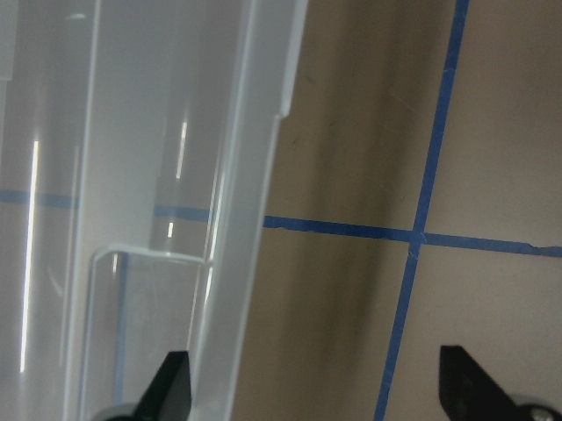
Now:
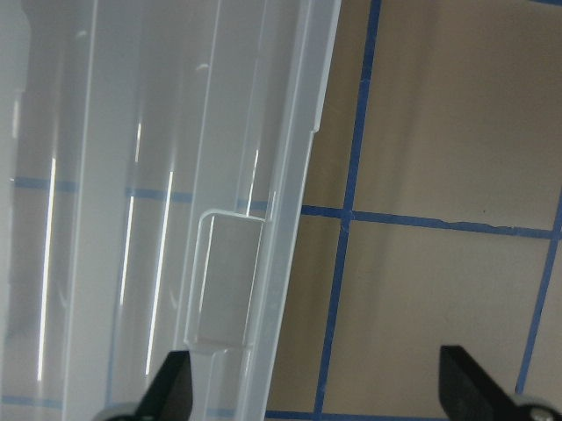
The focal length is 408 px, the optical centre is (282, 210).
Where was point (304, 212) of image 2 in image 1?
[363, 235]
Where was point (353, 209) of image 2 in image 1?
[425, 231]
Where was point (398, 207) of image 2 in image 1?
[480, 228]
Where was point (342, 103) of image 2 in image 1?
[419, 98]
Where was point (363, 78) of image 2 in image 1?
[447, 67]
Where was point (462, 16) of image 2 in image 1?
out of view
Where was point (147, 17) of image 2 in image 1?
out of view
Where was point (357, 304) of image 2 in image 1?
[424, 345]
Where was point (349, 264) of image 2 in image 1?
[416, 297]
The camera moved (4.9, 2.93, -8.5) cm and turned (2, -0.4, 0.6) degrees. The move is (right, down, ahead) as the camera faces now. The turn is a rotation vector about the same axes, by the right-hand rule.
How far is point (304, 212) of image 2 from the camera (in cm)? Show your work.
Same point in image 1: (363, 235)
Lens distortion: small
Without the rotation = (363, 235) rotated by (-2, 0.4, -0.6) degrees = (367, 249)
Disparity in x = 367 - 304 = 63 px
Pixels from centre = 367 - 282 = 85 px
Depth = (focal length * move right - pixels from centre * move ahead) / disparity = (408 * 4.9 - 85 * (-8.5)) / 63 = (1999.2 - (-722.5)) / 63 = 2721.7 / 63 = 43.2 cm
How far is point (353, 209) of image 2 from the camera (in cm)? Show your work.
Same point in image 1: (425, 231)
Lens distortion: small
Without the rotation = (425, 231) rotated by (-2, 0.4, -0.6) degrees = (429, 244)
Disparity in x = 429 - 353 = 76 px
Pixels from centre = 429 - 282 = 147 px
Depth = (focal length * move right - pixels from centre * move ahead) / disparity = (408 * 4.9 - 147 * (-8.5)) / 76 = (1999.2 - (-1249.5)) / 76 = 3248.7 / 76 = 42.7 cm
